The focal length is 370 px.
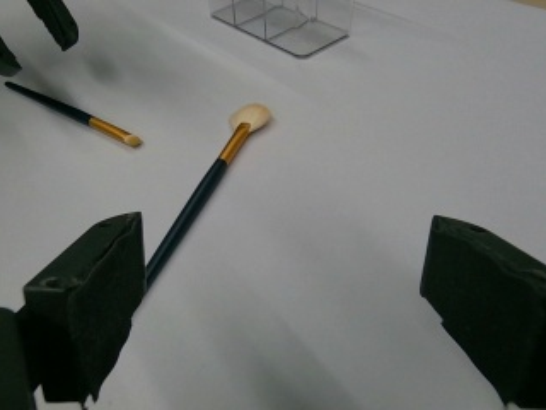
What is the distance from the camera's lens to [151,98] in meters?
0.265

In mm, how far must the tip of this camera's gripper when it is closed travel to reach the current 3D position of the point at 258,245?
67

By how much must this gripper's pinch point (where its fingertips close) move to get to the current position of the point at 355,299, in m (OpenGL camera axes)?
(0.033, -0.033, -0.045)

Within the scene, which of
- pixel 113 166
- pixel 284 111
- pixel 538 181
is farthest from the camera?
pixel 284 111

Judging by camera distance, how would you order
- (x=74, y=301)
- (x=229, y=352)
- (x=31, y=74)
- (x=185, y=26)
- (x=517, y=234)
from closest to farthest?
(x=74, y=301) < (x=229, y=352) < (x=517, y=234) < (x=31, y=74) < (x=185, y=26)

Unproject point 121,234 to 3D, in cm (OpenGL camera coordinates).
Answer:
(-3.4, -0.7, -8.1)

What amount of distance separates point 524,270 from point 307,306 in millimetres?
95

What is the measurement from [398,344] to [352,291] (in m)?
0.027

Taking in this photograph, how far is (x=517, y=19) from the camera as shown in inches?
12.47

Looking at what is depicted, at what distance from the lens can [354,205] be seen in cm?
19.1

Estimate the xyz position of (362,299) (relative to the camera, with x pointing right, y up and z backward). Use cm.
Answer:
(3.7, -3.9, -15.7)

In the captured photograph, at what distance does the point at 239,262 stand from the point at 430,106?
0.162m

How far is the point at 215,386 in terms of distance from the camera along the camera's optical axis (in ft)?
0.447

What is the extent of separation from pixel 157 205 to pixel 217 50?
6.76 inches

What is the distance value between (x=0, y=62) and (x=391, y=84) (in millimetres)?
248

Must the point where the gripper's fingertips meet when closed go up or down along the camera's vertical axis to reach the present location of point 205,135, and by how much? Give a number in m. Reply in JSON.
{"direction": "up", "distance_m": 0.050}

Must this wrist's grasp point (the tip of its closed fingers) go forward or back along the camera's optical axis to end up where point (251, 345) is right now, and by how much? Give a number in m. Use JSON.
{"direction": "forward", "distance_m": 0.033}

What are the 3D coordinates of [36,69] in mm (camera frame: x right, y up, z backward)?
(-203, 116, -302)

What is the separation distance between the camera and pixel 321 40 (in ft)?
1.001

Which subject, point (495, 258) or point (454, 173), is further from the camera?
point (454, 173)

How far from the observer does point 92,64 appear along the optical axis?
0.302 m

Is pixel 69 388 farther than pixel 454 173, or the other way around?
pixel 454 173

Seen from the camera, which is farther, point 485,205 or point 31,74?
point 31,74

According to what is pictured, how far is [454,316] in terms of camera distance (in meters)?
0.088

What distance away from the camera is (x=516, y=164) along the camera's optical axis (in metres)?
0.206

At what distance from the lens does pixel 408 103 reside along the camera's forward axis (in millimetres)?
247

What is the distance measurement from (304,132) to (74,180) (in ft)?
0.465
